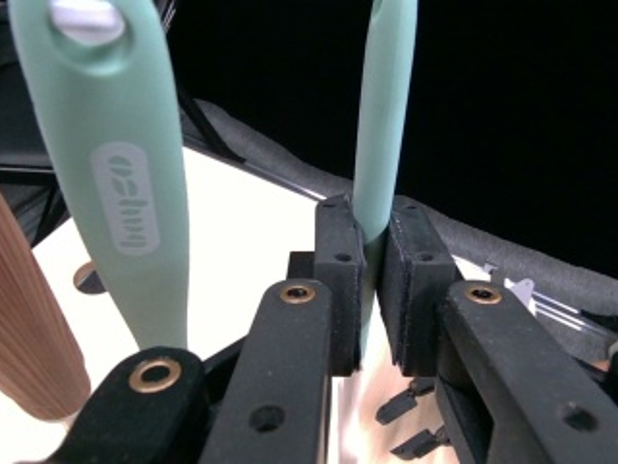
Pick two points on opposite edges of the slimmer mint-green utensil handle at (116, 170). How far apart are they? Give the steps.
Real size ≈ 1.7 cm
Edge pixels: (61, 184), (180, 154)
Size in pixels = √((180 − 61)² + (184 − 154)²) = 123 px
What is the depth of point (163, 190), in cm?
6.7
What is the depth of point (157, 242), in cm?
7.5
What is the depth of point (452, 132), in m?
1.285
